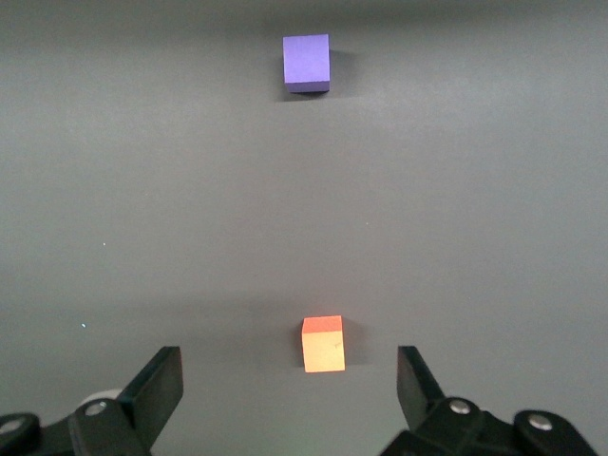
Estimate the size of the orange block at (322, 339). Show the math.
True size ≈ 8.0 cm
Opposite edges: (321, 317), (325, 370)
Size in pixels = √((325 − 321)² + (370 − 317)²) = 53 px
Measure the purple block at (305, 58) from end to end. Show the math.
True size ≈ 7.2 cm
Opposite edges: (305, 36), (307, 91)
Size in pixels = √((307 − 305)² + (91 − 36)²) = 55 px
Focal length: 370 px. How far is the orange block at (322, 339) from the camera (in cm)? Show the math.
Distance from the camera = focal length × true size ÷ size in pixels = 370 × 8.0 ÷ 53 = 55.8 cm
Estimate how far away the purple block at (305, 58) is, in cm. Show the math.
Distance from the camera = focal length × true size ÷ size in pixels = 370 × 7.2 ÷ 55 = 48.4 cm
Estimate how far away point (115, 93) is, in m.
0.57
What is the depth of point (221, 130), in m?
0.57
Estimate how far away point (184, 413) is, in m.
0.64
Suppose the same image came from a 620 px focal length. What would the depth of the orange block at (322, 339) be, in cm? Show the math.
Distance from the camera = focal length × true size ÷ size in pixels = 620 × 8.0 ÷ 53 = 93.6 cm
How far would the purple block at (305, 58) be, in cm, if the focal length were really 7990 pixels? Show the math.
Distance from the camera = focal length × true size ÷ size in pixels = 7990 × 7.2 ÷ 55 = 1046.0 cm
